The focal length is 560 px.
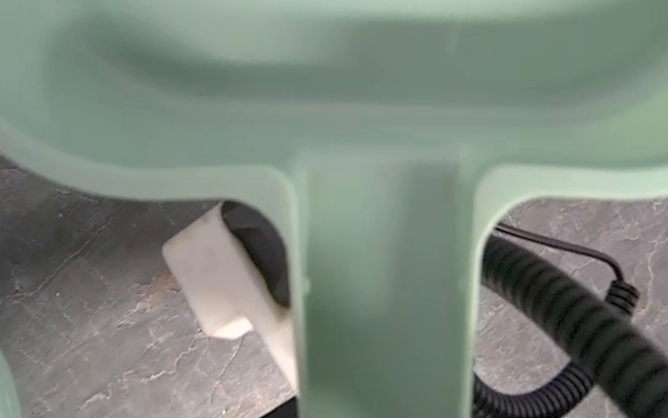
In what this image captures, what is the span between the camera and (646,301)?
448mm

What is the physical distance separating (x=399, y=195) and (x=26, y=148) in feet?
0.17

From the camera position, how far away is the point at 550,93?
0.09 metres

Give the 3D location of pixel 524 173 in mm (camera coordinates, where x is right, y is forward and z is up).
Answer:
(25, 72, 5)

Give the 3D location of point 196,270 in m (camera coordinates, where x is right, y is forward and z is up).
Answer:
(-0.034, 0.145, -0.014)

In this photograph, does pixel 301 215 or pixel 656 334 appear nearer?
pixel 301 215

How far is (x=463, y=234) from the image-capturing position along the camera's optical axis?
7.4cm

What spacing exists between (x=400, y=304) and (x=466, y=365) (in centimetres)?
1.2

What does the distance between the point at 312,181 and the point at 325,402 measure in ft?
0.10

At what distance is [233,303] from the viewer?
0.14 meters

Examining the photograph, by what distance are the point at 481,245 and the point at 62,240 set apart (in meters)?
0.30

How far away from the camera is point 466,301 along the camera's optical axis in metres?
0.08

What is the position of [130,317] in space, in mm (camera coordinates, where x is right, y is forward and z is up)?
(-113, 333, -55)

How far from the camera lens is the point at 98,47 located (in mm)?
100

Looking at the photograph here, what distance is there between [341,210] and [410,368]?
0.02 meters

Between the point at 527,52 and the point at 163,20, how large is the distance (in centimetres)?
6.4

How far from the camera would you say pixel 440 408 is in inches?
3.13

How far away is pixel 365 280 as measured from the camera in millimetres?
77

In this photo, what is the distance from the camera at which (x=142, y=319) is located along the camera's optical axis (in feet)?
1.10
